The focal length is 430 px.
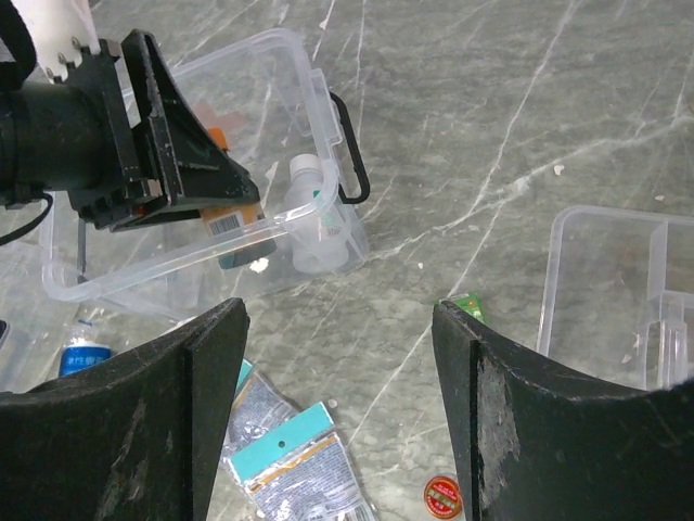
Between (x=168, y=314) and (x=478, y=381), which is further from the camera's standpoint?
(x=168, y=314)

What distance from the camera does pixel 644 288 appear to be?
0.307 m

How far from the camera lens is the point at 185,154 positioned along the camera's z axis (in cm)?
26.0

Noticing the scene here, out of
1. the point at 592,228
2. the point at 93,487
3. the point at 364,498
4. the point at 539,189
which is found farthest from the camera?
the point at 539,189

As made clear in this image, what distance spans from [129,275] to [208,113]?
0.543ft

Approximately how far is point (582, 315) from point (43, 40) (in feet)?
1.242

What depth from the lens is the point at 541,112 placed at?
377mm

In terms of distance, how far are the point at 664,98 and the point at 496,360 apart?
1.266 feet

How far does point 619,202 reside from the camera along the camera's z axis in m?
0.334

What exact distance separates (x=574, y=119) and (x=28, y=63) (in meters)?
0.384

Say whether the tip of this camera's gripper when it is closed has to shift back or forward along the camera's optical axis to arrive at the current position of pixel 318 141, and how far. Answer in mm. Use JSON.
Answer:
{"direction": "forward", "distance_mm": 123}

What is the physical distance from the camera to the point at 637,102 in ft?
1.180

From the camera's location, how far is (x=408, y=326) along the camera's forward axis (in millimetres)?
340

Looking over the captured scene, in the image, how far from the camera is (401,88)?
423mm

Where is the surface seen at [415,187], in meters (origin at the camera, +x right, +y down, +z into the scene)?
(0.054, -0.063, 0.381)

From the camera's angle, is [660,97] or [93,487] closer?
[93,487]

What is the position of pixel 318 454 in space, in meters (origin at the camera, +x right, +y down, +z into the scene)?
(-0.027, 0.144, 0.311)

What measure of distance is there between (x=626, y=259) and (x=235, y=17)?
503 millimetres

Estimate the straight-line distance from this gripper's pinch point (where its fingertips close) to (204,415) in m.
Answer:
0.060

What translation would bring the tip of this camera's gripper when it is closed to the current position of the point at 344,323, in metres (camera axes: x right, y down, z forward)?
(-0.006, 0.038, 0.204)

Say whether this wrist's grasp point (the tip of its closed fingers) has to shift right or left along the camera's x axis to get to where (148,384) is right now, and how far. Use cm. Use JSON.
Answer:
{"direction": "left", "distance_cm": 3.6}

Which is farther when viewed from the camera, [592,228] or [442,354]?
[592,228]

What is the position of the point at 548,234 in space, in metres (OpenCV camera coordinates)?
(0.154, -0.018, 0.339)

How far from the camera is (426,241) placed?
1.185ft

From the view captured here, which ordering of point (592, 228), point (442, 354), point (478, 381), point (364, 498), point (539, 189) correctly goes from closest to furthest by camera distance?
point (478, 381) → point (442, 354) → point (364, 498) → point (592, 228) → point (539, 189)

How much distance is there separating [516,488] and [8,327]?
1.655 feet

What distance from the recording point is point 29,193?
210mm
